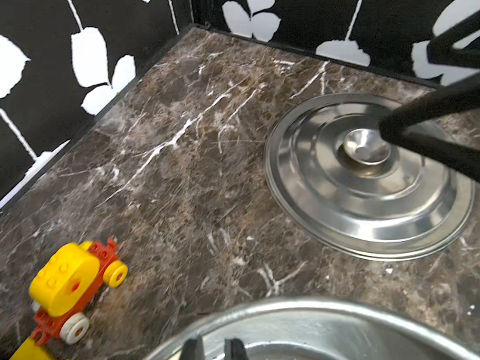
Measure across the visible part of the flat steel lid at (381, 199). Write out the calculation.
Physical size ≈ 26.2 cm
Opposite edges: (295, 106), (431, 253)
Size in pixels = √((431 - 295)² + (253 - 106)²) = 200 px
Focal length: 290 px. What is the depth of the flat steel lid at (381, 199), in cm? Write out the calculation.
Depth = focal length · physical size / size in pixels = 290 · 26.2 / 200 = 38.0 cm
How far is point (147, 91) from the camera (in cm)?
53.0
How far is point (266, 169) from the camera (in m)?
0.41
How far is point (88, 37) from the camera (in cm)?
47.1
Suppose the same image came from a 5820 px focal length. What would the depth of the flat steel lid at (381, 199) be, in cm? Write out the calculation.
Depth = focal length · physical size / size in pixels = 5820 · 26.2 / 200 = 762.4 cm
